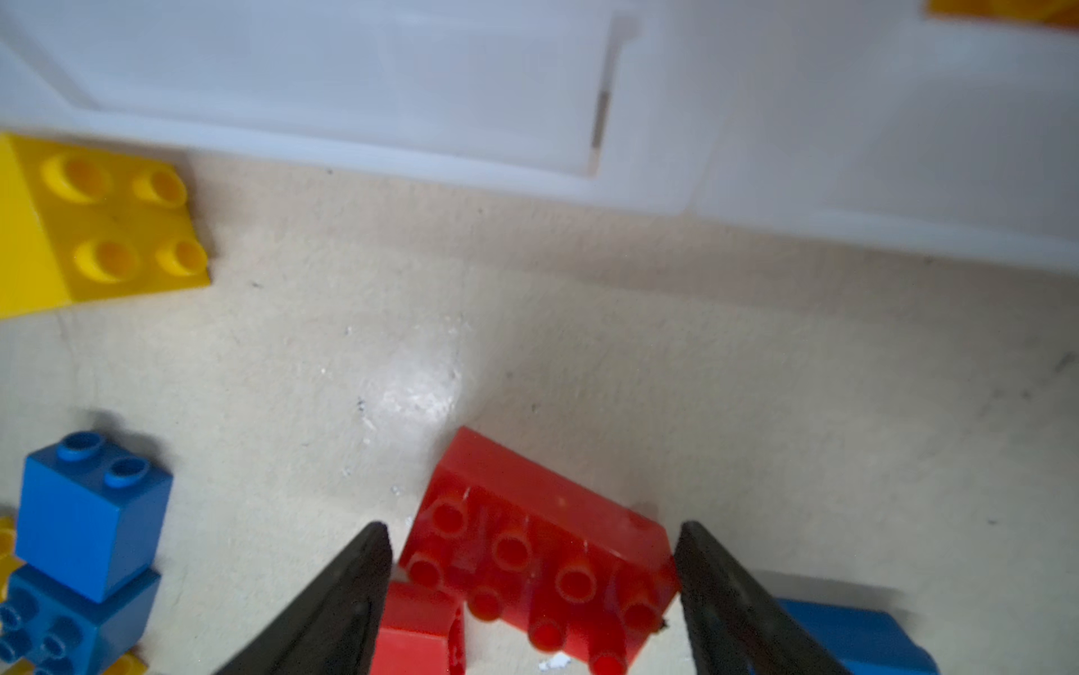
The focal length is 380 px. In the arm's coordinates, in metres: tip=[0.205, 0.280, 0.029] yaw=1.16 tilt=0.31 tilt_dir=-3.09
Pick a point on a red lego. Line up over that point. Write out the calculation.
Red lego: at (552, 561)
Where the gripper would land: (529, 548)
Offset right in the picture ≈ 0.006 m
Offset up in the picture ≈ 0.001 m
Picture right, in the arm's axes = (cos(yaw), sin(yaw)) = (cos(1.16), sin(1.16)) = (0.399, 0.917)
Picture up, in the arm's axes = (-sin(yaw), cos(yaw)) = (-0.917, 0.399)
Move = offset right × picture right + offset up × picture up = 0.006 × (0.399, 0.917) + 0.001 × (-0.917, 0.399) = (0.001, 0.006) m
Target = tip + move = (0.205, 0.280) + (0.001, 0.006) = (0.206, 0.286) m
Length of the move = √(0.001² + 0.006²) = 0.006 m
Lined up already (within 0.02 m)? 0.006 < 0.02, so yes
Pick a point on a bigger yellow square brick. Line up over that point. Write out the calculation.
Bigger yellow square brick: at (95, 221)
Where the gripper would land: (529, 548)
Offset right in the picture ≈ -0.098 m
Offset up in the picture ≈ 0.075 m
Picture right, in the arm's axes = (cos(yaw), sin(yaw)) = (cos(1.16), sin(1.16)) = (0.399, 0.917)
Picture up, in the arm's axes = (-sin(yaw), cos(yaw)) = (-0.917, 0.399)
Move = offset right × picture right + offset up × picture up = -0.098 × (0.399, 0.917) + 0.075 × (-0.917, 0.399) = (-0.108, -0.060) m
Target = tip + move = (0.205, 0.280) + (-0.108, -0.060) = (0.097, 0.220) m
Length of the move = √((-0.108)² + (-0.060)²) = 0.124 m
Lined up already (within 0.02 m)? 0.124 ≥ 0.02, so no
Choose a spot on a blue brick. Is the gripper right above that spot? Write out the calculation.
Blue brick: at (91, 518)
Where the gripper would land: (529, 548)
Offset right in the picture ≈ -0.131 m
Offset up in the picture ≈ -0.005 m (measured in the arm's xy plane; from this camera angle, the point appears above the landing spot)
Picture right, in the arm's axes = (cos(yaw), sin(yaw)) = (cos(1.16), sin(1.16)) = (0.399, 0.917)
Picture up, in the arm's axes = (-sin(yaw), cos(yaw)) = (-0.917, 0.399)
Move = offset right × picture right + offset up × picture up = -0.131 × (0.399, 0.917) + (-0.005) × (-0.917, 0.399) = (-0.048, -0.122) m
Target = tip + move = (0.205, 0.280) + (-0.048, -0.122) = (0.157, 0.158) m
Length of the move = √((-0.048)² + (-0.122)²) = 0.131 m
Lined up (within 0.02 m)? 0.131 ≥ 0.02, so no
